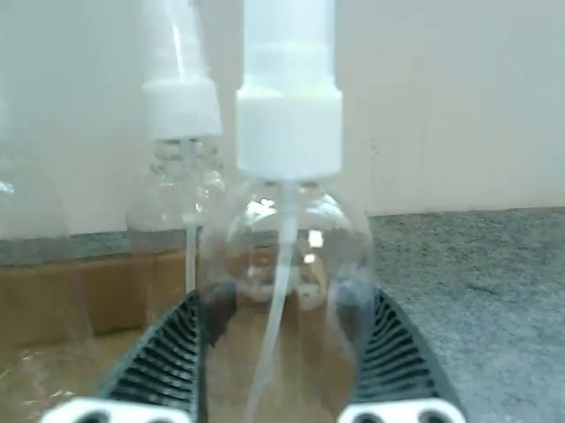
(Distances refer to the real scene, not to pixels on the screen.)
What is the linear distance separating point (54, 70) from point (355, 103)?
0.603 ft

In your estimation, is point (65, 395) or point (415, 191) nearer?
point (65, 395)

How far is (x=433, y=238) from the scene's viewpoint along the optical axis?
28.5 centimetres

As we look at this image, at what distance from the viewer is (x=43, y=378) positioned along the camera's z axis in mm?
165

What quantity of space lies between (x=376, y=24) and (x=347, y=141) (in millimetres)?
76

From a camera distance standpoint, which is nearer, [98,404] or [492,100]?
[98,404]

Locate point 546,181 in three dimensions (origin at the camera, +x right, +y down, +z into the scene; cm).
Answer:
(21.7, -2.5, 34.0)

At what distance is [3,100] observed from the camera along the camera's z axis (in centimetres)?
22.7

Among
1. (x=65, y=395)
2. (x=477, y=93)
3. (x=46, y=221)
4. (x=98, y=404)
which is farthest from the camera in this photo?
(x=477, y=93)

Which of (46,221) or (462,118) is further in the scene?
(462,118)

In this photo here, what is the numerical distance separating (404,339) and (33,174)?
249mm

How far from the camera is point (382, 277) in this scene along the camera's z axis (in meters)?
0.241

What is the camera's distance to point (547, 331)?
204 mm

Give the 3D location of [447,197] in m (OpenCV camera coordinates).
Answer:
(0.125, -0.011, 0.323)

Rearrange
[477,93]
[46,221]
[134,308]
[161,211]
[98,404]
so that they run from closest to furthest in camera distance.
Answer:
[98,404] < [161,211] < [134,308] < [46,221] < [477,93]

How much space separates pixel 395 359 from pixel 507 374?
121mm

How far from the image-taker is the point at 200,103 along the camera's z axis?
11.4cm

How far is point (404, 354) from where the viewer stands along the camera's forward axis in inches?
3.54

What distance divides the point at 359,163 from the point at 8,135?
0.225m

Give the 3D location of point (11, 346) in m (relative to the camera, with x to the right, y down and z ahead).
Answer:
(-0.122, 0.059, 0.172)

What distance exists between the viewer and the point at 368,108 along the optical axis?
27.6 centimetres

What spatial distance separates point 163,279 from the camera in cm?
13.8

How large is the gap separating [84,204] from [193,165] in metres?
0.179
